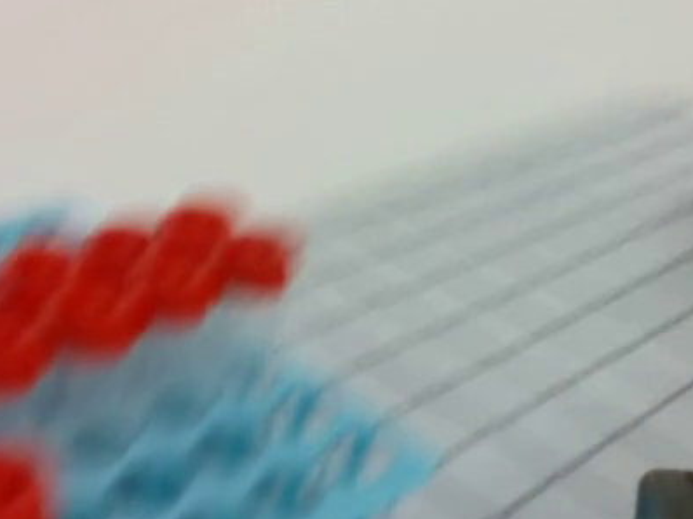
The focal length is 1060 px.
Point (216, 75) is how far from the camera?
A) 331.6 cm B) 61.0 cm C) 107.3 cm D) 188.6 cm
B) 61.0 cm
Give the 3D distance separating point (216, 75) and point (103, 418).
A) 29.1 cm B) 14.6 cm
A) 29.1 cm
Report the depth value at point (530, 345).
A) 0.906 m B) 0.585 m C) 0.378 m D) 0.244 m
B) 0.585 m
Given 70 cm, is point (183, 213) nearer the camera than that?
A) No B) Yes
B) Yes
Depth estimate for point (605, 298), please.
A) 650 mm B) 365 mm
A) 650 mm
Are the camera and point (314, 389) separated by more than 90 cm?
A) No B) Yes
A) No
